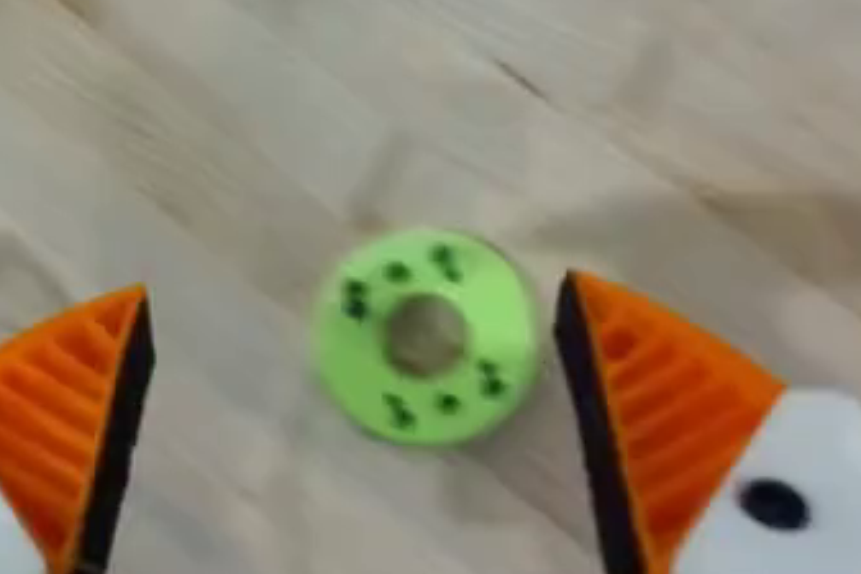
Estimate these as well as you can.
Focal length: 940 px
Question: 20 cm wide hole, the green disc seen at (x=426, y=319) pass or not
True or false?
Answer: True

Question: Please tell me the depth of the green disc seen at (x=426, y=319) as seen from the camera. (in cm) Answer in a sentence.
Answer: The green disc seen at (x=426, y=319) is at a depth of 39 cm.

